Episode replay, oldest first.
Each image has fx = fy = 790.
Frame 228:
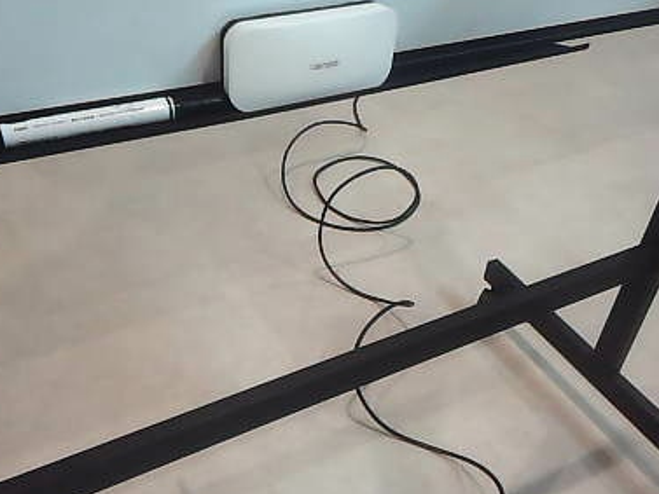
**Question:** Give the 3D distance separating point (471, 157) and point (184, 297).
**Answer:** 0.78 metres

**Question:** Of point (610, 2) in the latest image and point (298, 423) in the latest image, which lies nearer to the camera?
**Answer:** Point (610, 2) in the latest image

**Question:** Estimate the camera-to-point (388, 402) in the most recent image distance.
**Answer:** 1.23 metres

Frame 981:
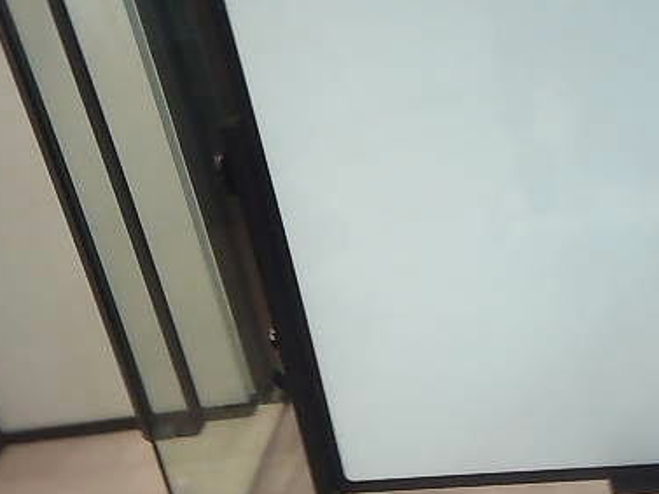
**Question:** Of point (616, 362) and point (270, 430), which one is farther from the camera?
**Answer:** Point (270, 430)

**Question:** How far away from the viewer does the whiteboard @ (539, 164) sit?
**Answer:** 0.77 metres

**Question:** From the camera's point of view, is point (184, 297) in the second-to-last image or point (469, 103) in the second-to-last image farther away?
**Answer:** Point (469, 103) in the second-to-last image

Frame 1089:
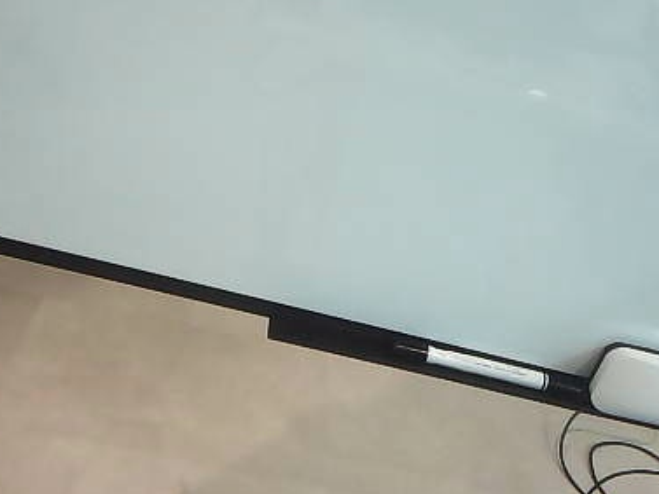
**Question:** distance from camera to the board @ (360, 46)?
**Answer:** 0.55 metres

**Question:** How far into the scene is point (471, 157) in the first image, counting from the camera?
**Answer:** 1.81 metres

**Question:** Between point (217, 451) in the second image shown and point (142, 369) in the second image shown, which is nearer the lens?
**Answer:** Point (142, 369) in the second image shown

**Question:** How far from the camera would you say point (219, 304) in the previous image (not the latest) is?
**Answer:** 2.43 metres

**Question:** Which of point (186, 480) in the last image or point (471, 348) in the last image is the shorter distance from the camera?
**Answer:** Point (471, 348) in the last image

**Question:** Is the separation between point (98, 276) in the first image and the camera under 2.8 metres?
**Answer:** Yes

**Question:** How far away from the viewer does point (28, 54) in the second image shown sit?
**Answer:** 1.68 metres

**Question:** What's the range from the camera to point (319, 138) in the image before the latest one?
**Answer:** 0.80 metres

